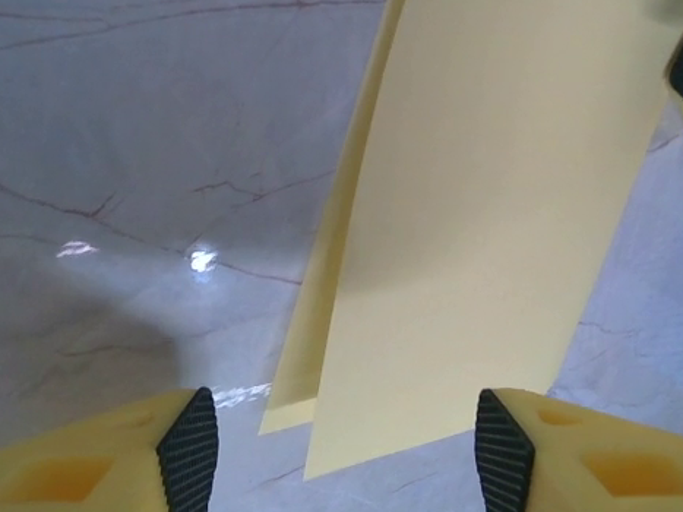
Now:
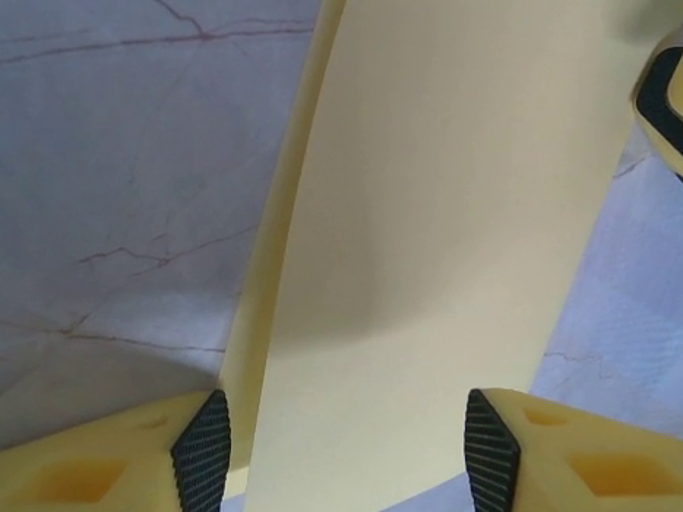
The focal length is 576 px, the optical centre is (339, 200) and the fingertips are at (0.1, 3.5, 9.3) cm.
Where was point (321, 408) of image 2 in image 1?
[379, 349]
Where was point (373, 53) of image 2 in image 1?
[434, 22]
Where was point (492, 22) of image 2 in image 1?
out of view
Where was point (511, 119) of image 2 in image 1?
[551, 88]
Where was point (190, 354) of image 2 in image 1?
[274, 283]
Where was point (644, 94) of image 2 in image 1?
[676, 70]
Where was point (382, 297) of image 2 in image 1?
[431, 249]
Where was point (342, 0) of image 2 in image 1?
out of view
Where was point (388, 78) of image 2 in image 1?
[446, 45]
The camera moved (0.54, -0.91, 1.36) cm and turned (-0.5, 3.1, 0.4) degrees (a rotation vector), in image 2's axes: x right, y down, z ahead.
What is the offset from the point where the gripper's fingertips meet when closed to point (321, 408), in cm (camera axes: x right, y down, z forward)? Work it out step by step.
Match in image 1: (379, 349)
Lens distortion: small
With the camera's turn undone = (379, 349) rotated by (0.5, -3.1, -0.4) degrees = (349, 343)
Shift in y = 343 − 408 = -65 px
Pixels from centre = 343 − 200 = 143 px
Depth = (focal length × move down − pixels from centre × move ahead) ÷ shift = (576 × (-0.91) − 143 × 1.36) ÷ (-65) = (-524.16 − 194.48) ÷ (-65) = -718.64 ÷ (-65) = 11.1 cm
Right of the camera = (x − centre x) × depth ÷ focal length = (321 − 339) × 11.1 ÷ 576 = -0.3 cm
Down from the camera = (y − centre y) × depth ÷ focal length = (408 − 200) × 11.1 ÷ 576 = 4.0 cm
From the fingertips = (right, down, depth) − fingertips = (-0.3, 4.0, 11.1) − (0.1, 3.5, 9.3) = (-0.4, 0.5, 1.8) cm
Would closing now pinch that exact spot? maybe
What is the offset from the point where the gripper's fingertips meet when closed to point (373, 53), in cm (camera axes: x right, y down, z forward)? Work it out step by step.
Match in image 1: (434, 22)
Lens distortion: small
With the camera's turn undone = (434, 22) rotated by (0.5, -3.1, -0.4) degrees = (401, 17)
Shift in y = 17 − 53 = -36 px
Pixels from centre = 17 − 200 = -183 px
Depth = (focal length × move down − pixels from centre × move ahead) ÷ shift = (576 × (-0.91) − (-183) × 1.36) ÷ (-36) = (-524.16 − (-248.88)) ÷ (-36) = -275.28 ÷ (-36) = 7.6 cm
Right of the camera = (x − centre x) × depth ÷ focal length = (373 − 339) × 7.6 ÷ 576 = 0.4 cm
Down from the camera = (y − centre y) × depth ÷ focal length = (53 − 200) × 7.6 ÷ 576 = -1.9 cm
From the fingertips = (right, down, depth) − fingertips = (0.4, -1.9, 7.6) − (0.1, 3.5, 9.3) = (0.3, -5.4, -1.7) cm
Would closing now pinch that exact spot? no
